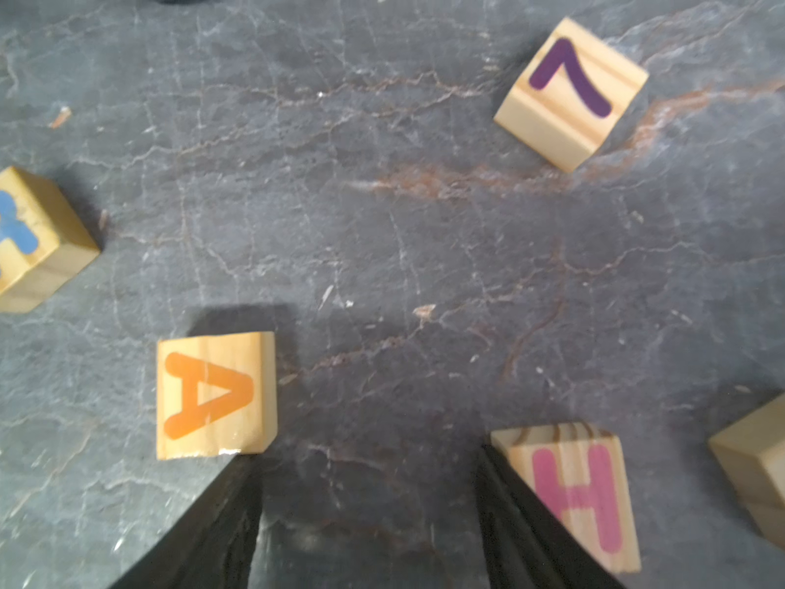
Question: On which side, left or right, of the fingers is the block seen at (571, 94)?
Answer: right

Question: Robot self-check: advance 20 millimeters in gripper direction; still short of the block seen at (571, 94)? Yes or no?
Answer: yes

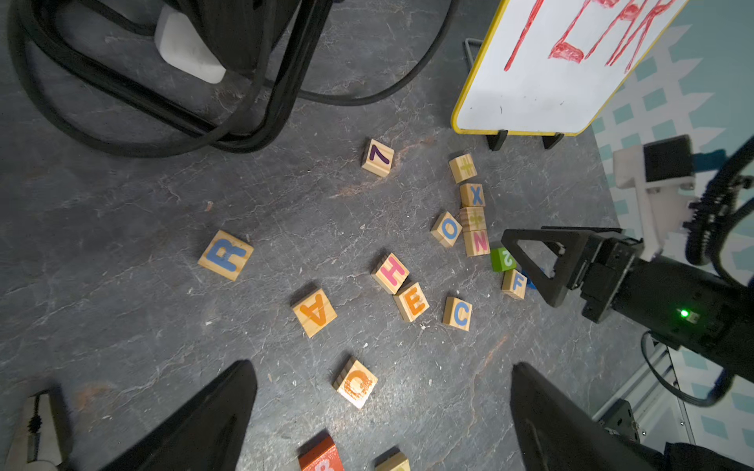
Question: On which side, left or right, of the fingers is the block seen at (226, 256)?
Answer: left

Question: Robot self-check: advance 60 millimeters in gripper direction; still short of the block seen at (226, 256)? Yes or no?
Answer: yes

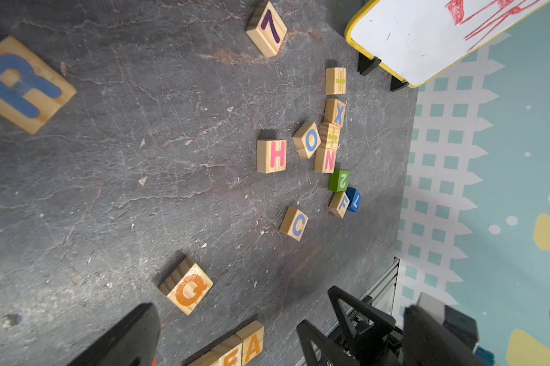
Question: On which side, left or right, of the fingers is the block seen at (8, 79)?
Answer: left

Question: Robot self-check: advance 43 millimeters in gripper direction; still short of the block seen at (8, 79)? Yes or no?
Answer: yes

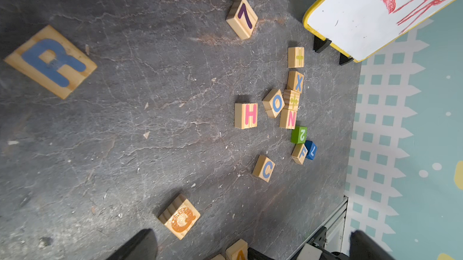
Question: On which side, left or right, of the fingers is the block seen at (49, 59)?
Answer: left

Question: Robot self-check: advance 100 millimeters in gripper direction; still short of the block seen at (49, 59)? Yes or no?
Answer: no

